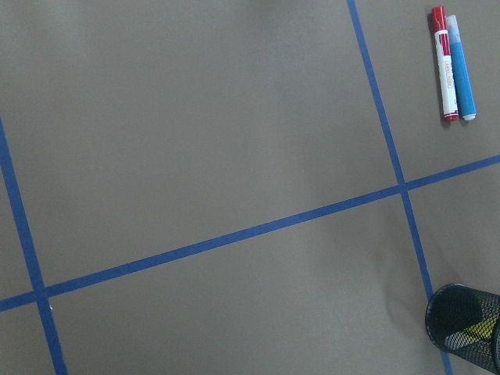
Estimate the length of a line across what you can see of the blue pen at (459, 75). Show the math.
Physical size ≈ 13.4 cm
Edges: (447, 16), (469, 119)
Size in the image = √((469 − 447)² + (119 − 16)²) = 105 px
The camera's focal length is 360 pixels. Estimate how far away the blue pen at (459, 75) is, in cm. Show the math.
Depth = focal length × physical size / size in the image = 360 × 13.4 / 105 = 45.9 cm
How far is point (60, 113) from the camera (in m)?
0.35
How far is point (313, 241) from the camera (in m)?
0.40
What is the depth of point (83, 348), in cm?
33.9
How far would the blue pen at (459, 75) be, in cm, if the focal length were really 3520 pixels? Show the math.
Depth = focal length × physical size / size in the image = 3520 × 13.4 / 105 = 449.2 cm
